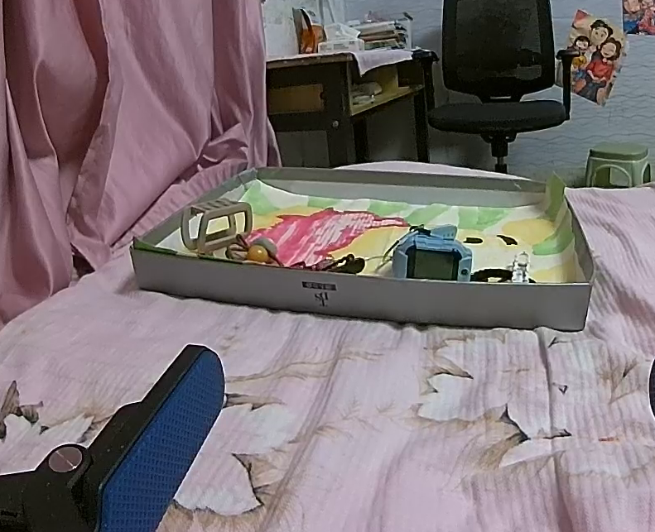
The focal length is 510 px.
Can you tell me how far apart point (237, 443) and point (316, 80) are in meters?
1.077

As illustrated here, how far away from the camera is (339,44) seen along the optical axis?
169.7cm

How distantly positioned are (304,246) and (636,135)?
6.753 feet

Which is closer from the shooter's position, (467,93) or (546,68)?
(546,68)

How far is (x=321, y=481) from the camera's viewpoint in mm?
192

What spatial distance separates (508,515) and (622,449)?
0.062m

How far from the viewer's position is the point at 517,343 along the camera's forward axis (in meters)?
0.292

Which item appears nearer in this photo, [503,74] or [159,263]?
[159,263]

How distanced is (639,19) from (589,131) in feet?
1.874

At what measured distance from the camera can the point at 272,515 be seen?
0.566 feet

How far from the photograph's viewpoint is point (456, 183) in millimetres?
534

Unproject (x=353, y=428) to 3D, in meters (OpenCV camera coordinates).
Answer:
(0.010, 0.075, 0.226)

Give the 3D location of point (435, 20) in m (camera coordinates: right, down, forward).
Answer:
(0.447, -1.083, 2.022)

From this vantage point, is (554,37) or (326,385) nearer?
(326,385)

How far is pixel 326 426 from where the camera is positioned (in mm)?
226

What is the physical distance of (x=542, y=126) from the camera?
1.540 meters

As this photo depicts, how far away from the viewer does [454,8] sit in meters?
1.832

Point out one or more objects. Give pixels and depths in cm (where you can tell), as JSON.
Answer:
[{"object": "tiny clear trinket", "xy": [520, 268]}, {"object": "wooden desk", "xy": [338, 86], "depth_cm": 115.2}, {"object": "cord", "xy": [255, 253]}, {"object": "black office chair", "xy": [499, 69], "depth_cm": 181.9}, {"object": "green stool", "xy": [619, 162], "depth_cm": 172.6}, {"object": "shallow grey cardboard box", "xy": [363, 301], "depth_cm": 33.5}]
